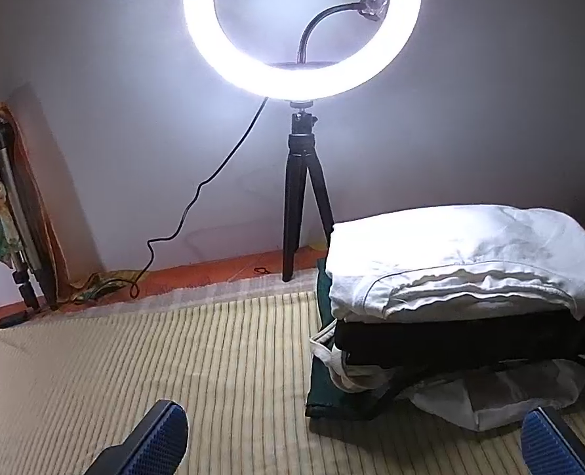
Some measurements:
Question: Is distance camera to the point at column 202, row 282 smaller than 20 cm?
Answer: No.

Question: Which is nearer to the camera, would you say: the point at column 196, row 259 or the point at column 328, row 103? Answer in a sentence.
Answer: In this photo, of the point at column 196, row 259 and the point at column 328, row 103, the one closer to the camera is the point at column 328, row 103.

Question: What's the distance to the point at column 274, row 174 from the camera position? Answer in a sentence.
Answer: The point at column 274, row 174 is at a depth of 58.0 cm.

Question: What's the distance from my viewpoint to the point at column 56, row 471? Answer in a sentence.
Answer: Judging by eye, the point at column 56, row 471 is 28.0 cm from the camera.

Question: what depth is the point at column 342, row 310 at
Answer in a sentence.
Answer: The depth at the point at column 342, row 310 is 29.1 cm.

